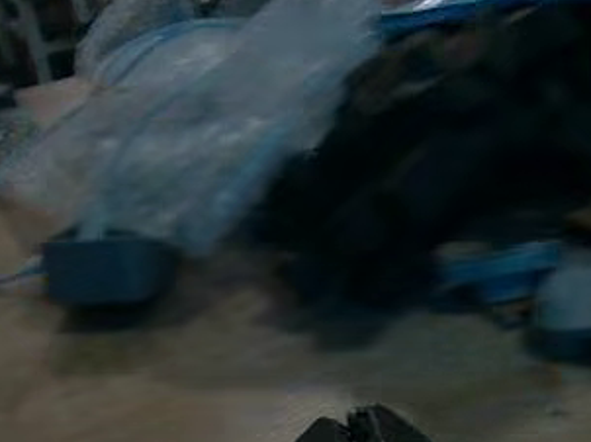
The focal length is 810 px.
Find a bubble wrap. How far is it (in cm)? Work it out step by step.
Pixel: (167, 163)
Opposite edges: (82, 222), (376, 11)
Apparent size = √((376 − 82)² + (222 − 11)²) = 362 px
Real size ≈ 15.0 cm
Depth = focal length × real size / apparent size = 810 × 15.0 / 362 = 33.6 cm
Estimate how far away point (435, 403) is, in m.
0.262
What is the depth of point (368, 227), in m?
0.289
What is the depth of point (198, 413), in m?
0.270
